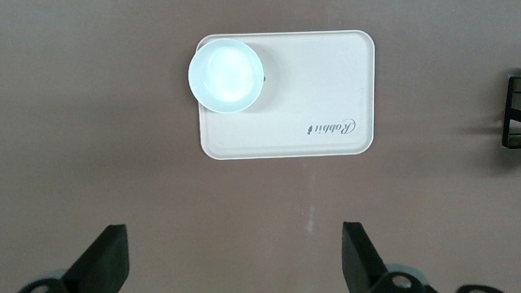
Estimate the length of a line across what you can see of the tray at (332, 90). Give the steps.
Actual span: about 21.9 cm
Edge pixels: (285, 33), (289, 156)
Span in the image = sqrt((289 - 285)^2 + (156 - 33)^2) = 123 px
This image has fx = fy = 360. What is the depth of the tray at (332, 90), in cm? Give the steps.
Distance = focal length * actual span / span in the image = 360 * 21.9 / 123 = 64.1 cm
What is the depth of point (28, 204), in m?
0.656
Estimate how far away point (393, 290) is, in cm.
10.0
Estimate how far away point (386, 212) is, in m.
0.674
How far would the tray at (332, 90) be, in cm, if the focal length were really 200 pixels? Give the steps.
Distance = focal length * actual span / span in the image = 200 * 21.9 / 123 = 35.6 cm
